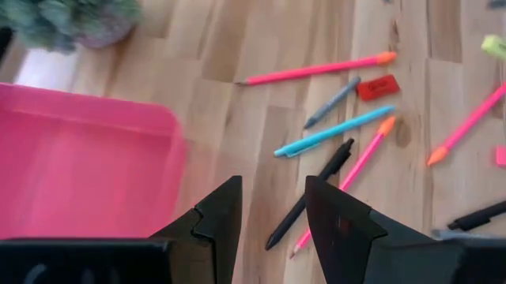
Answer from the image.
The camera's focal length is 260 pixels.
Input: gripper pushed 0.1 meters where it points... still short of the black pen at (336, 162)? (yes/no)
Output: yes
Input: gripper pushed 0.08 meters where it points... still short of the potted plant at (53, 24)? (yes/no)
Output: yes
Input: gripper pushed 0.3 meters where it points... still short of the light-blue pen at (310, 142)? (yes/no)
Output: no
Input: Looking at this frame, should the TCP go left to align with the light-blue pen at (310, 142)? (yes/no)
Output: no
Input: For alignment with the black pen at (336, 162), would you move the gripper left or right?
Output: right
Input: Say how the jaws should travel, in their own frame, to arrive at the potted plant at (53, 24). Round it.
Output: left by 19 centimeters; up by 8 centimeters; forward by 15 centimeters
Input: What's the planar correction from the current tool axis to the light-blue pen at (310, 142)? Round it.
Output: right by 5 centimeters; down by 4 centimeters
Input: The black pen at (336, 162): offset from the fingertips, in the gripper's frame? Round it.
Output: right by 8 centimeters; down by 5 centimeters; forward by 15 centimeters
